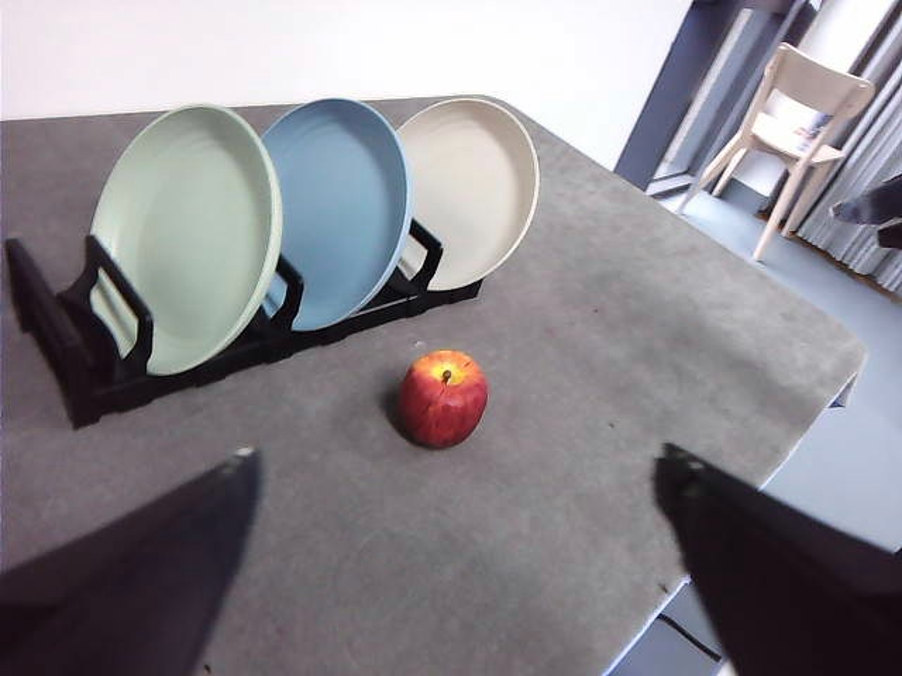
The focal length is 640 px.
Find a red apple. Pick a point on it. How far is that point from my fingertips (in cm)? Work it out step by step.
Where the fingertips would meet: pixel (461, 468), depth ≈ 13.3 cm
Red apple: pixel (446, 386), depth ≈ 49.9 cm
Ahead = object depth - fingertip depth = 49.9 - 13.3 = 36.6 cm
Right of the fingertips ≈ -1.2 cm
Down from the fingertips ≈ 1.0 cm
Distance = √(ahead² + right² + down²) = √(36.6² + (-1.2)² + 1.0²) = 36.6 cm
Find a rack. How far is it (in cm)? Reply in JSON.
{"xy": [102, 383], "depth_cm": 46.0}
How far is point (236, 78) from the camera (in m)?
0.865
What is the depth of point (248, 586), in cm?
39.8
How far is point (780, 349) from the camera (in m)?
0.827
